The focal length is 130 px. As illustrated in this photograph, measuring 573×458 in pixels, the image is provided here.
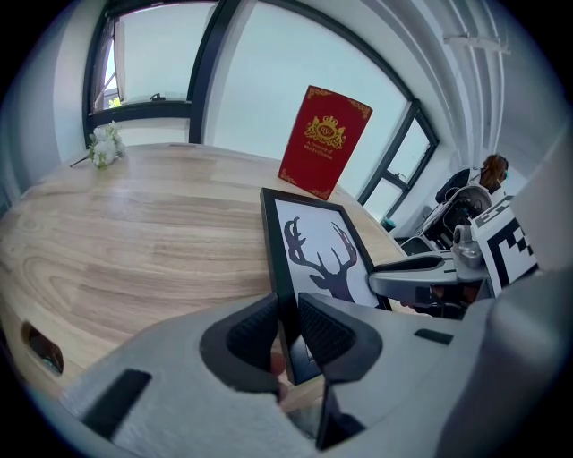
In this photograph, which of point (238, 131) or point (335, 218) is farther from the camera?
point (238, 131)

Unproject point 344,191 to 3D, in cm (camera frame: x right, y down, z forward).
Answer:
(24.3, -15.4, 53.0)

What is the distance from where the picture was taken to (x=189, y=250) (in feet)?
0.458

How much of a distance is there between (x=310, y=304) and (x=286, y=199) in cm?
12.5

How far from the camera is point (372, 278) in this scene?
5.70 inches

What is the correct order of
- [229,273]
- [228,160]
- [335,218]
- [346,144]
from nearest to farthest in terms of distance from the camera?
[229,273] < [335,218] < [346,144] < [228,160]

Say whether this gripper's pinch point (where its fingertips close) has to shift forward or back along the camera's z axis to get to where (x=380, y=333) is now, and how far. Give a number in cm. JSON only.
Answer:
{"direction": "back", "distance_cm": 6.4}

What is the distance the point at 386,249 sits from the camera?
292mm

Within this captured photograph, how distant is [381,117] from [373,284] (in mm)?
1521

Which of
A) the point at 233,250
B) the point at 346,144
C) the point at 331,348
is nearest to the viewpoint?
the point at 331,348

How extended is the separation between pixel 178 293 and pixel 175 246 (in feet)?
0.201

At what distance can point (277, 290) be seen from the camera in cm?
11.3

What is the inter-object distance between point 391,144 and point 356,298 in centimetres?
164.2

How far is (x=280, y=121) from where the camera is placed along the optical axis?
2.565 ft

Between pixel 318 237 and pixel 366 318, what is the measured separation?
0.343ft

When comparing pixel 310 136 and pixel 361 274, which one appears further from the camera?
pixel 310 136

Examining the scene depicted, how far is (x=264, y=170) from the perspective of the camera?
1.363 ft

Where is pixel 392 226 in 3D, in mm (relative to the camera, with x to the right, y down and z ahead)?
(1516, -23, 1633)

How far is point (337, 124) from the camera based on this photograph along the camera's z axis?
0.270 meters

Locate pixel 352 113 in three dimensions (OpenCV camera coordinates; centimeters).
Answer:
(15.5, -27.1, 24.1)

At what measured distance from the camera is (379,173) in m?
1.222

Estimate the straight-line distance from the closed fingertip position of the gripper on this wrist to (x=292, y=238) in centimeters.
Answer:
5.5

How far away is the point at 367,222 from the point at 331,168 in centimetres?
19.3

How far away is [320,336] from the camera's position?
77 mm

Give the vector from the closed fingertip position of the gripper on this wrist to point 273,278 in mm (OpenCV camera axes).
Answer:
(-19, -8, 8)

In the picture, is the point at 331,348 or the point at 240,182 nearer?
the point at 331,348

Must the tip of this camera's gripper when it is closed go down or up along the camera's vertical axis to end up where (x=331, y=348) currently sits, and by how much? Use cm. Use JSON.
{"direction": "down", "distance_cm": 2.1}
